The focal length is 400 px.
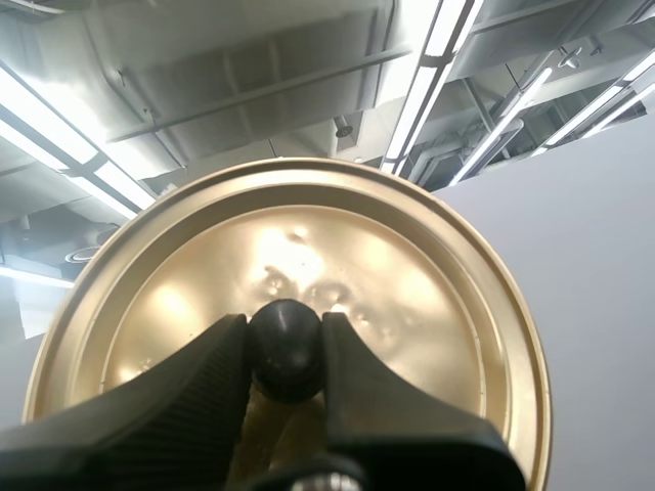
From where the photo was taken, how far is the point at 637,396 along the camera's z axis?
399 mm

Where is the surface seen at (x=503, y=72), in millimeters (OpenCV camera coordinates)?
(1308, -1284, 3041)

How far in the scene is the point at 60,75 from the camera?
1684mm

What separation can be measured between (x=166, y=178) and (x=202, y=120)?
0.75 m

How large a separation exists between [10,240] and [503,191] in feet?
11.19

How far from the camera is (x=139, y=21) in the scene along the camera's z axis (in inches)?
61.64

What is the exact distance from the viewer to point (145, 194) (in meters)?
2.52

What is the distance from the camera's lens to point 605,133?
47.1cm

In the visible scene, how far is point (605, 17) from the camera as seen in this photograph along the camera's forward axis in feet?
7.97

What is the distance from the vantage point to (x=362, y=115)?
2.77 m

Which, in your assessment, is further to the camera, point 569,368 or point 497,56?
point 497,56

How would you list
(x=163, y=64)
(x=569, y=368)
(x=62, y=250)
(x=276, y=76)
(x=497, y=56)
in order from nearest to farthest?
1. (x=569, y=368)
2. (x=163, y=64)
3. (x=276, y=76)
4. (x=497, y=56)
5. (x=62, y=250)

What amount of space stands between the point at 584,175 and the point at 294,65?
1.79 meters

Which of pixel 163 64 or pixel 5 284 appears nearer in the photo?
pixel 163 64

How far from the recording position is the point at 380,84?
7.632 ft

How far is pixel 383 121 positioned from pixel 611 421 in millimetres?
2770

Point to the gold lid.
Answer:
(410, 296)

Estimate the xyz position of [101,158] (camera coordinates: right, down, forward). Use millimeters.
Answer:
(-1168, -413, 2010)
